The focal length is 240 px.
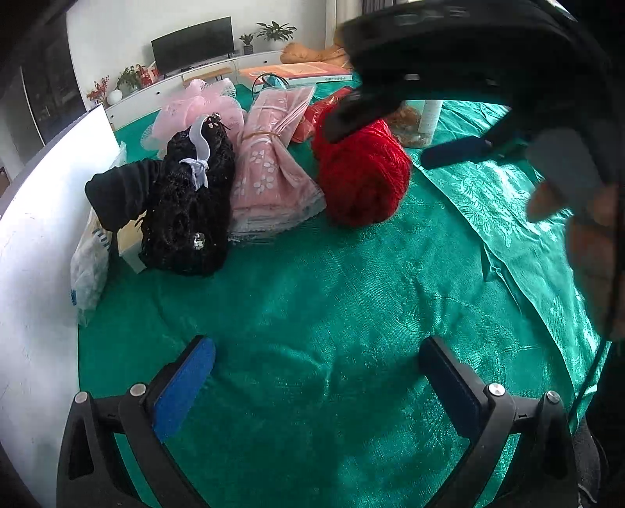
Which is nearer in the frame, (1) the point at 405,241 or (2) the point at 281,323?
(2) the point at 281,323

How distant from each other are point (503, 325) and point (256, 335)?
153mm

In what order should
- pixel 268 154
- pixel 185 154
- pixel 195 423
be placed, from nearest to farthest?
pixel 195 423 → pixel 185 154 → pixel 268 154

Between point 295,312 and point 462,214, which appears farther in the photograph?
point 462,214

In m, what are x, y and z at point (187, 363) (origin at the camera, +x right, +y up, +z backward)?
(-0.053, -0.037, -0.084)

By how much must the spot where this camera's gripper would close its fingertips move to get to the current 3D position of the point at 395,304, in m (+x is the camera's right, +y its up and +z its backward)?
(0.045, 0.016, 0.000)

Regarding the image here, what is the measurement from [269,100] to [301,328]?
21.5 centimetres

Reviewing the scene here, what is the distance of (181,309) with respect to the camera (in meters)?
0.128

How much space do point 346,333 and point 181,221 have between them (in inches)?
3.98

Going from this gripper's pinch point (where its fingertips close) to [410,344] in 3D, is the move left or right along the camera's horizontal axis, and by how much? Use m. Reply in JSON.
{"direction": "right", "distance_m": 0.050}

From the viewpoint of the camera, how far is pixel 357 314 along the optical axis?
0.418ft

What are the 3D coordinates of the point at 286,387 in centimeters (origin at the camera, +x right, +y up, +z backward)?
(-1.4, -5.6, -10.7)

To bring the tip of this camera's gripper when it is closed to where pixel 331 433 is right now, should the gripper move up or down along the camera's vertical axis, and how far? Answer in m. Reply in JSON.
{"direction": "down", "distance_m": 0.040}

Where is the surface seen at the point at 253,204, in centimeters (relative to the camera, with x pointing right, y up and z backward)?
(-3.9, 4.2, -14.1)

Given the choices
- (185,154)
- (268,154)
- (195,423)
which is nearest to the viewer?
(195,423)

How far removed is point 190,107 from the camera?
14.9 centimetres

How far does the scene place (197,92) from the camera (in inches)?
6.02

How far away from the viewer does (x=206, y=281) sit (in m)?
0.138

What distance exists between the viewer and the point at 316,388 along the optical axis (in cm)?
10.6

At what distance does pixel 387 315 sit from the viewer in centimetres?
12.7

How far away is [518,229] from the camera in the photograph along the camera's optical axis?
0.552 ft

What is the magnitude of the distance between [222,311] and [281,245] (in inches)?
2.18

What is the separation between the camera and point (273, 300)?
0.132m

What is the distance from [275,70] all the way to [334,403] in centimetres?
58.1

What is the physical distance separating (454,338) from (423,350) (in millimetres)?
27

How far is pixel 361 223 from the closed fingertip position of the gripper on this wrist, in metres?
0.071

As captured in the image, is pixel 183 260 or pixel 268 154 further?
pixel 268 154
